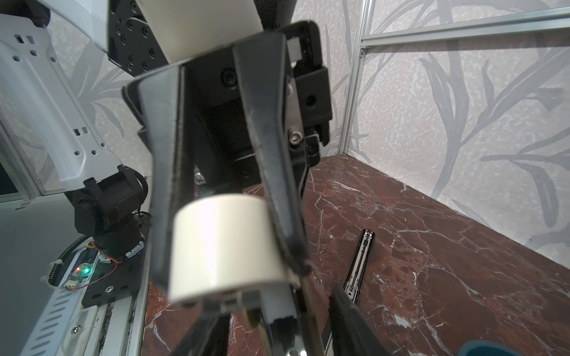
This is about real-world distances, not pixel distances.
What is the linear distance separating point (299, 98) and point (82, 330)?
1.282 feet

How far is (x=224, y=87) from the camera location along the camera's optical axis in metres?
0.09

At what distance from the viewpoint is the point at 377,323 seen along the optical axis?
28.6cm

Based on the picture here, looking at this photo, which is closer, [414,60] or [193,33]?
[193,33]

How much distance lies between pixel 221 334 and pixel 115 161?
0.35 m

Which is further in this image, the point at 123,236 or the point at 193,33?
the point at 123,236

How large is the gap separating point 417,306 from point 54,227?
0.71 metres

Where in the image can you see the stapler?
(225, 243)

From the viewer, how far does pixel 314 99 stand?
10.8 centimetres

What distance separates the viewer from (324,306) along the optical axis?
1.000 feet

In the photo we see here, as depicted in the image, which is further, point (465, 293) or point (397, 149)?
point (397, 149)

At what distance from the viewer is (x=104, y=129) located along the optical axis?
0.56 meters

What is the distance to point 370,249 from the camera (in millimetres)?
368

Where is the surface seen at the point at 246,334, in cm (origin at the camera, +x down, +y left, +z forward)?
(19.6, 4.2, 27.0)

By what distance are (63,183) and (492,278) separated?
0.70 meters

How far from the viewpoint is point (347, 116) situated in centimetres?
84.3

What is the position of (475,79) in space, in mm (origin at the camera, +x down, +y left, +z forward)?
(-227, -478, 484)

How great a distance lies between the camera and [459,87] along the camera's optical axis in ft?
1.69
